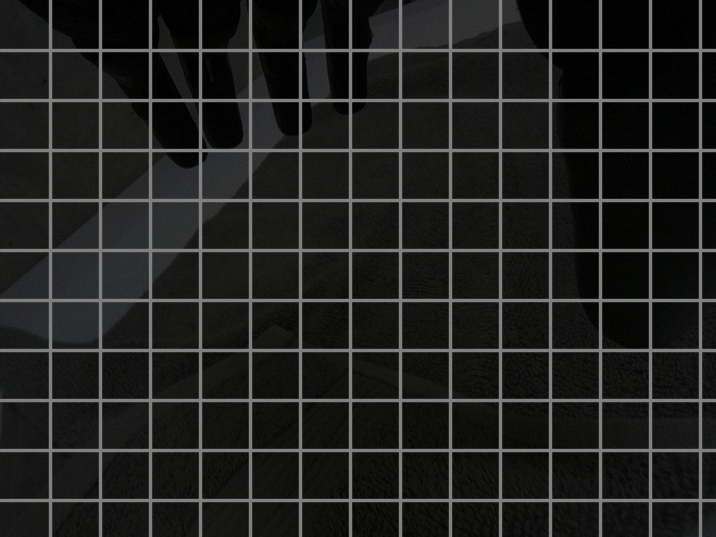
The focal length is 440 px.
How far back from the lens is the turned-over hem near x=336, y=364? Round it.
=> 20 centimeters
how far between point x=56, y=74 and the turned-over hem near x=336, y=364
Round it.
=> 65 centimeters
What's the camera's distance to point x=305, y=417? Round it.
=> 18 centimeters
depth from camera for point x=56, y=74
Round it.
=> 60 centimeters
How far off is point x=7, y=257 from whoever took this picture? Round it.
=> 56 centimeters
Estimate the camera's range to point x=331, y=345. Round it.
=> 21 centimeters
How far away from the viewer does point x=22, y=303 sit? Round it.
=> 51 centimeters
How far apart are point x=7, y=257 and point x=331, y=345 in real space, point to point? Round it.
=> 56 centimeters
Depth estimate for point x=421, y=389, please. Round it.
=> 17 centimeters
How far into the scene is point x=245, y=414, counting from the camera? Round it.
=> 19 centimeters
